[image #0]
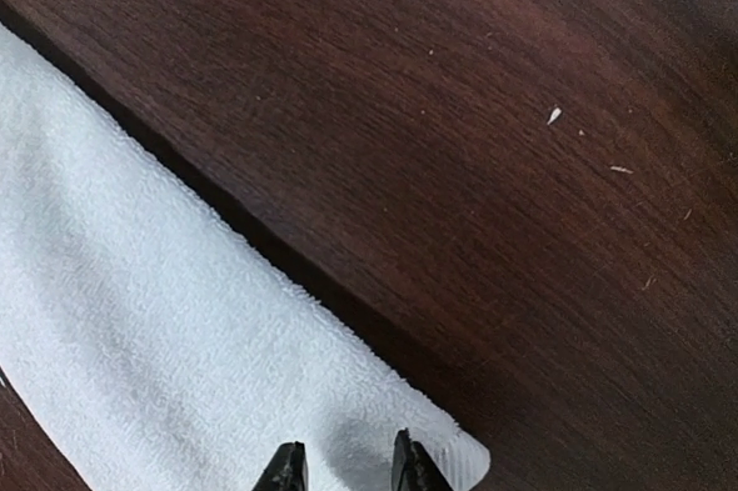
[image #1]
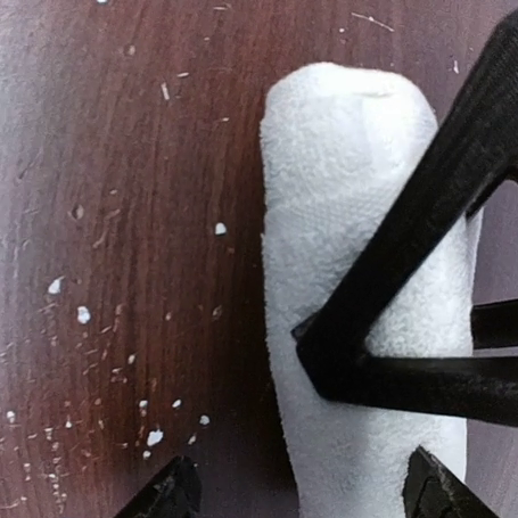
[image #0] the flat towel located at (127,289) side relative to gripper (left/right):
Left.
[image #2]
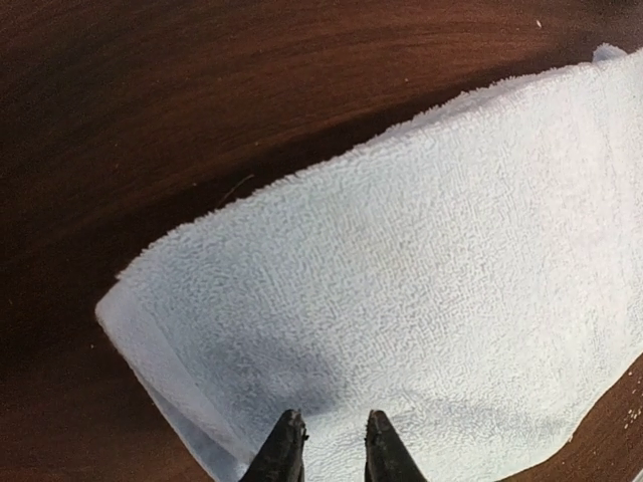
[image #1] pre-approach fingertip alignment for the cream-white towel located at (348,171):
Right 1 centimetre, up 8 centimetres.
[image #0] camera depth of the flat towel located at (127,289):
12 centimetres.
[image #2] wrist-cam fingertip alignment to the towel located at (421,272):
Right 3 centimetres, up 3 centimetres.
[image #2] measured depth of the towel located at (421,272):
12 centimetres.
